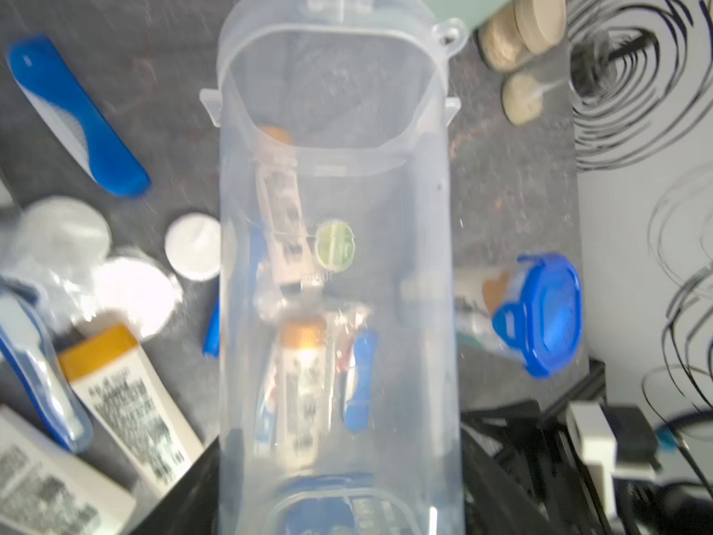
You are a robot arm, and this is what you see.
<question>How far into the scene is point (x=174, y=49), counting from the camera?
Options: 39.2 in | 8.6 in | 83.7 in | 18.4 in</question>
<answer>8.6 in</answer>
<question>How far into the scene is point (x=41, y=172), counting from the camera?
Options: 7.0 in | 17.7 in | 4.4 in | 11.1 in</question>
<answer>7.0 in</answer>
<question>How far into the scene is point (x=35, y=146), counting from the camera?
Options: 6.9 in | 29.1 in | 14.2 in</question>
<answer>6.9 in</answer>
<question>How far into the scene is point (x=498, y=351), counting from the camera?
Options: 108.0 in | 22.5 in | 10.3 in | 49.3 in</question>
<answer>10.3 in</answer>
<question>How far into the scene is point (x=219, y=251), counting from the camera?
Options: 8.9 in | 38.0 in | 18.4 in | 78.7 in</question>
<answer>8.9 in</answer>
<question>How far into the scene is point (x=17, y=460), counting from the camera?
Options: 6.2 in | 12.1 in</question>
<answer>6.2 in</answer>
